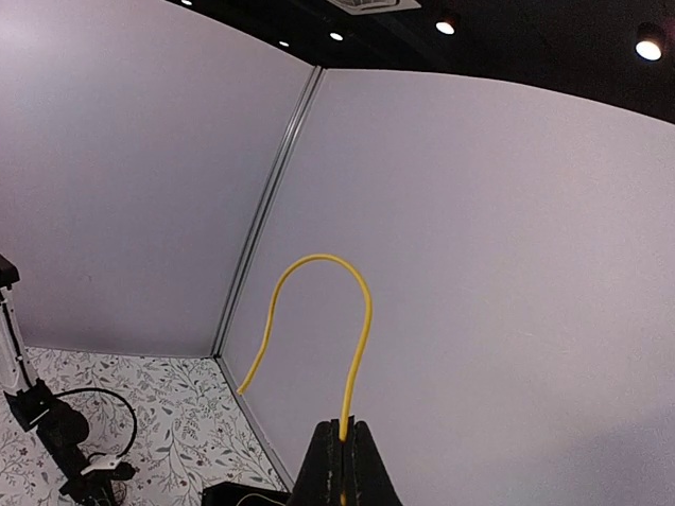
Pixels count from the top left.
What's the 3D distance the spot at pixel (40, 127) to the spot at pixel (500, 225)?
96.7 cm.
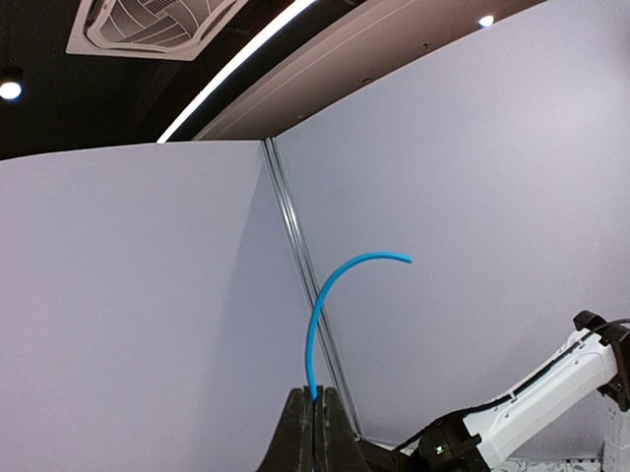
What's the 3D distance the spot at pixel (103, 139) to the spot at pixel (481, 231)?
373.9 cm.
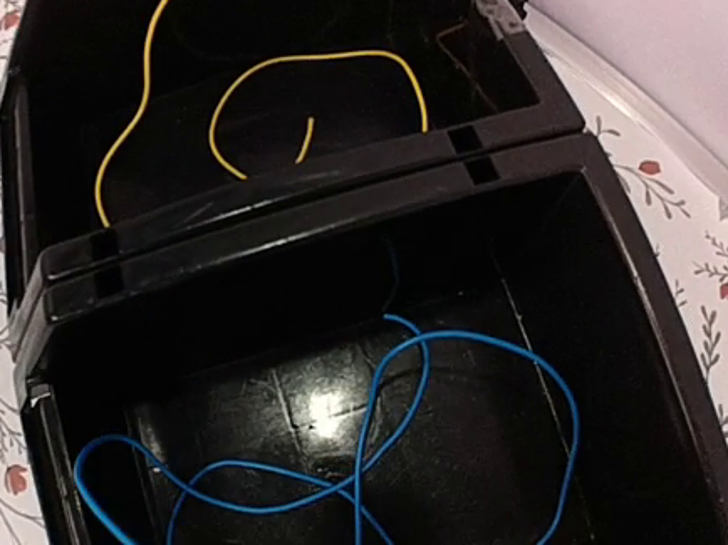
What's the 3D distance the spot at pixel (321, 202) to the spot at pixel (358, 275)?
3.3 cm.
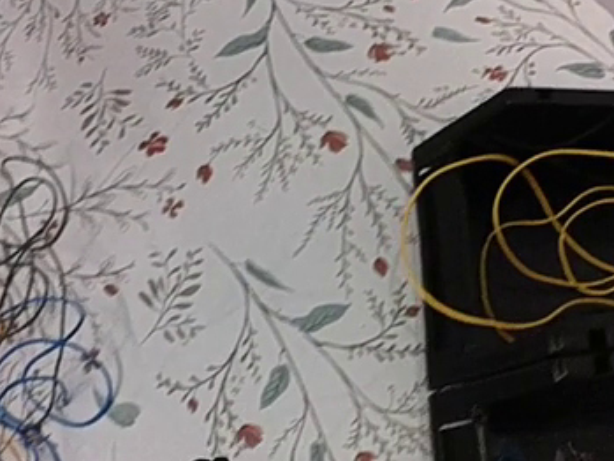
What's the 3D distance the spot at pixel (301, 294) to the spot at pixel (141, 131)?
14.1 cm.
